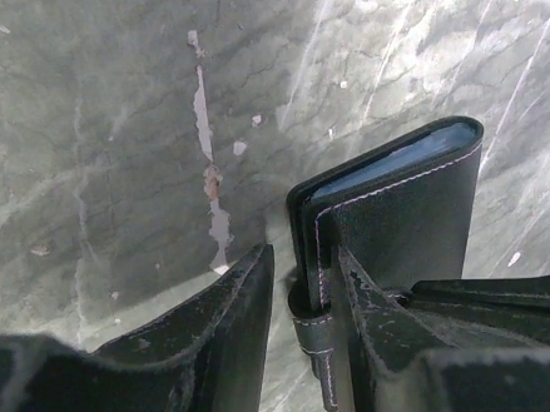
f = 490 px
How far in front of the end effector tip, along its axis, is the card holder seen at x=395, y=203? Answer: 0.7 inches
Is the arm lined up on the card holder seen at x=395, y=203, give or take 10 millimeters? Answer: no
